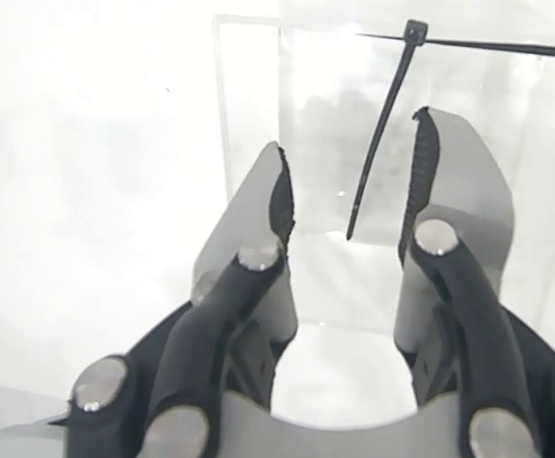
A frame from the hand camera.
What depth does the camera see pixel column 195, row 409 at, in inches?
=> About 2.9 in.
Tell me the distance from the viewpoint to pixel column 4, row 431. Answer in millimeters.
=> Approximately 534 mm.
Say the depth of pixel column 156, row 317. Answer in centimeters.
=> About 22.3 cm.
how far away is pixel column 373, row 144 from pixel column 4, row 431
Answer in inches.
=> They're about 21.6 in apart.
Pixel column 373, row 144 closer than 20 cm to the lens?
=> yes
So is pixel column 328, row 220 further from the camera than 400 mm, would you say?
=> no
